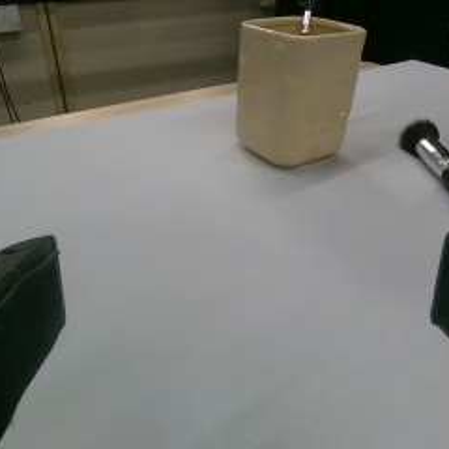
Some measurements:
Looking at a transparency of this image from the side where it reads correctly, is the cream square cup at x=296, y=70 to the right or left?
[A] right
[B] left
[A] right
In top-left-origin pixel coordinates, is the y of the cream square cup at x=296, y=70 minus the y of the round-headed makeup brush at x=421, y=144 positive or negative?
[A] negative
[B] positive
[A] negative
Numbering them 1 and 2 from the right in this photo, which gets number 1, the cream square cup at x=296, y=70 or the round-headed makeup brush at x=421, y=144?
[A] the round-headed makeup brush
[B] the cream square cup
[A] the round-headed makeup brush
